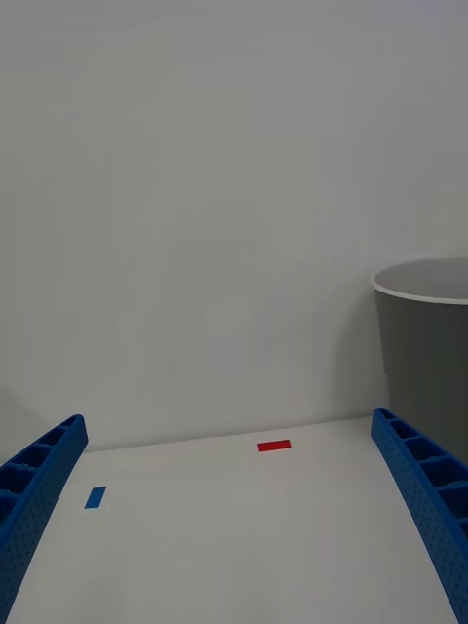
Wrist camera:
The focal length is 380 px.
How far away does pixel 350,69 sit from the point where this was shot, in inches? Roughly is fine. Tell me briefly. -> Pixel 350,69 has a depth from the camera of 18 inches.
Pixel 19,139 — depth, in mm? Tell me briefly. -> From the viewpoint of this photo, pixel 19,139 is 455 millimeters away.
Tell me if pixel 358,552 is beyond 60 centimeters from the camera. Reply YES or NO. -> NO
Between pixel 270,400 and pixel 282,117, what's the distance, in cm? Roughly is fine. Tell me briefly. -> The 3D distance between pixel 270,400 and pixel 282,117 comes to 38 centimeters.
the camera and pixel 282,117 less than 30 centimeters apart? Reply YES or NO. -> NO
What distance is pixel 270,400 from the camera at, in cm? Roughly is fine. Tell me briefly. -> The camera is separated from pixel 270,400 by 57 centimeters.
